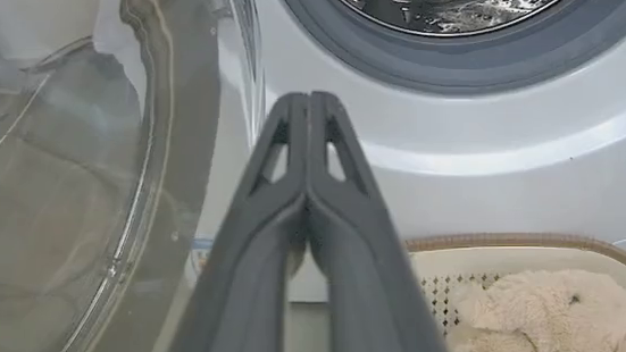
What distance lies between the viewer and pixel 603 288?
1.719ft

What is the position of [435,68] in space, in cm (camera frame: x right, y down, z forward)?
(10.9, -9.5, 48.8)

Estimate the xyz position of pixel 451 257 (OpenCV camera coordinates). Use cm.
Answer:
(14.1, 8.1, 58.8)

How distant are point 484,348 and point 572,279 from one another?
103 mm

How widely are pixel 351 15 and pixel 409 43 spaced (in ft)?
0.21

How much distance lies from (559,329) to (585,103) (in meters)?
0.20

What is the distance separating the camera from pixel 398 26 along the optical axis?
1.613ft

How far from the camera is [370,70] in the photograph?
490 mm

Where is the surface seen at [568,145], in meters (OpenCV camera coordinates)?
(0.236, -0.027, 0.514)

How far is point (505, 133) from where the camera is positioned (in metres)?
0.52

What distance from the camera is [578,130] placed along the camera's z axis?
20.06 inches

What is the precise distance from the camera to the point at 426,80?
0.49m

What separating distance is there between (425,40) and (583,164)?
0.613 feet

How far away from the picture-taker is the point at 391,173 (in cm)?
54.2

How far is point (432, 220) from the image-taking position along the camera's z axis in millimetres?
581

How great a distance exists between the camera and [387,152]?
541 millimetres
